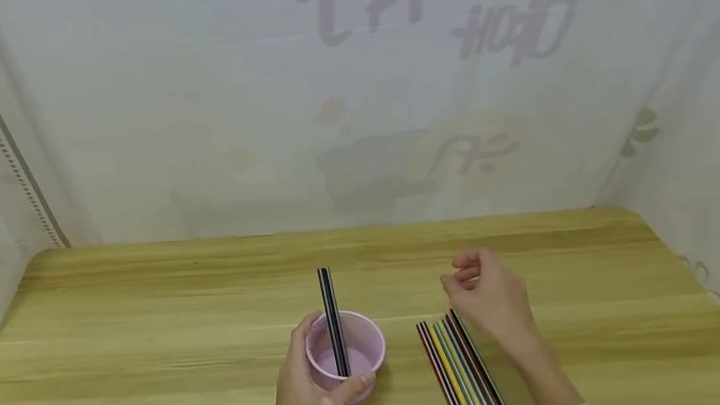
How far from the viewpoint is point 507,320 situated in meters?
0.484

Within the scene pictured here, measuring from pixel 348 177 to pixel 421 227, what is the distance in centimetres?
17.8

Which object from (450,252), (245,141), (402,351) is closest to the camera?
(245,141)

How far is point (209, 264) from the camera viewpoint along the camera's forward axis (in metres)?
0.697

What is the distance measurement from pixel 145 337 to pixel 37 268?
9.35 inches

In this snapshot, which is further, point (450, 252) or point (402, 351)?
point (450, 252)

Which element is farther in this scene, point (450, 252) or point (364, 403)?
point (450, 252)

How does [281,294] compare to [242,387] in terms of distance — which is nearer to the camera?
[242,387]

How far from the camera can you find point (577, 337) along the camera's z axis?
66.3 cm

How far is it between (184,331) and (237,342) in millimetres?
79

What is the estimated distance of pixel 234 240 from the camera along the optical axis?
0.736 metres

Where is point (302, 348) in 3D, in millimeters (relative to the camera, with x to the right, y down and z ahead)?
(-65, 182, 527)

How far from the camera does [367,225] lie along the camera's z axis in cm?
77.6

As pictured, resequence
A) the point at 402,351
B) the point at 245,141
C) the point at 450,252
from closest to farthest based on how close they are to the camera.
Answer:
the point at 245,141 → the point at 402,351 → the point at 450,252

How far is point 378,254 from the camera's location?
732 mm

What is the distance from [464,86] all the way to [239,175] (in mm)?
320

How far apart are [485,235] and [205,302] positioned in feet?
1.484

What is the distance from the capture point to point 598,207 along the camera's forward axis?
857 mm

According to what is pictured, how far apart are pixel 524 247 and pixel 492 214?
81 mm

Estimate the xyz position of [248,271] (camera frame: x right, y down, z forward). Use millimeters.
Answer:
(-170, 117, 695)

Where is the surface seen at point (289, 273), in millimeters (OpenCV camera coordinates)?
(-106, 119, 694)

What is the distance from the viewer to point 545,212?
33.11 inches

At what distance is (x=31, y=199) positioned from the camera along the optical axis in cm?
61.1
